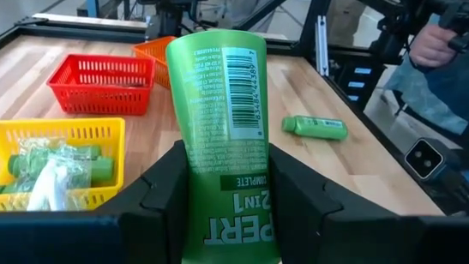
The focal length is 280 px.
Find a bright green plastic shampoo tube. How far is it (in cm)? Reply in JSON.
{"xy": [219, 102], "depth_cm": 8.3}
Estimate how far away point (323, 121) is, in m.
0.46
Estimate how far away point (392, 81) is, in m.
2.86
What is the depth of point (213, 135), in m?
0.08
